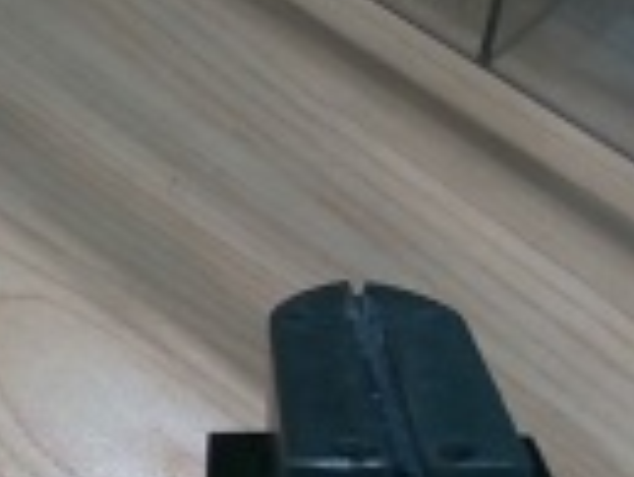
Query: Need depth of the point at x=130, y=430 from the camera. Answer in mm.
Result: 164 millimeters
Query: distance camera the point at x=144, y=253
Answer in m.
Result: 0.186 meters
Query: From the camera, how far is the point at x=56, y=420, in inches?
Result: 6.4 inches
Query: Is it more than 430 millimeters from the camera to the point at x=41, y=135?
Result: no
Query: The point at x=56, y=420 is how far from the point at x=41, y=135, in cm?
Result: 6.2 centimeters
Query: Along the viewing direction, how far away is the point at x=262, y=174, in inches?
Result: 7.9 inches
